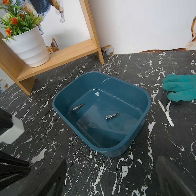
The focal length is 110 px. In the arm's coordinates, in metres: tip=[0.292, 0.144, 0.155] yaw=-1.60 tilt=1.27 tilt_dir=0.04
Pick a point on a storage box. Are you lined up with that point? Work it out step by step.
Storage box: pixel (112, 150)
Spot straight below the gripper: (130, 192)
Offset right in the image ≈ -0.017 m
Offset up in the image ≈ 0.043 m
Image right, in the arm's axes = (cos(yaw), sin(yaw)) = (cos(-1.60), sin(-1.60)) = (-0.029, -1.000)
Image up, in the arm's axes = (-sin(yaw), cos(yaw)) = (1.000, -0.029)
Move = offset right · image right + offset up · image up = -0.017 · (-0.029, -1.000) + 0.043 · (1.000, -0.029) = (0.043, 0.016) m
New position = tip + move = (0.292, 0.144) + (0.043, 0.016) = (0.335, 0.160) m
Length of the move = √(0.043² + 0.016²) = 0.046 m
Lined up (within 0.02 m)? 0.046 ≥ 0.02, so no
